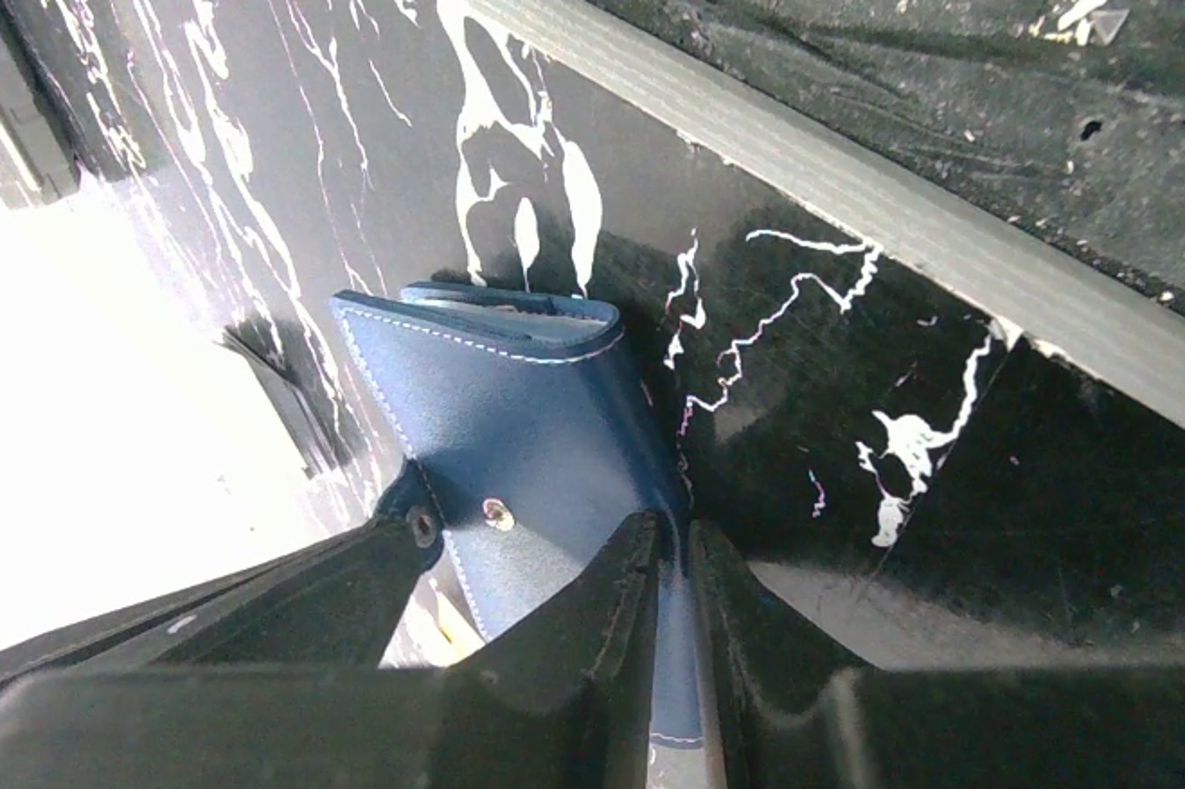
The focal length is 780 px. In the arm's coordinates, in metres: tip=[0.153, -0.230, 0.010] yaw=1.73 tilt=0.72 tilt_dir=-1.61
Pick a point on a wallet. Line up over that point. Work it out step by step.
Wallet: pixel (500, 376)
Where the gripper would land: (687, 518)
Error right in the picture ≈ -0.029 m
Error up in the picture ≈ 0.030 m
Picture right, in the arm's axes = (cos(yaw), sin(yaw)) = (cos(1.73), sin(1.73)) = (-0.159, 0.987)
Picture up, in the arm's axes = (-sin(yaw), cos(yaw)) = (-0.987, -0.159)
Move = error right × picture right + error up × picture up = -0.029 × (-0.159, 0.987) + 0.030 × (-0.987, -0.159) = (-0.025, -0.033) m
Goal = tip + move = (0.153, -0.230) + (-0.025, -0.033) = (0.128, -0.263) m
Length of the move = √((-0.025)² + (-0.033)²) = 0.041 m
Lined up already (within 0.02 m)? 0.041 ≥ 0.02, so no
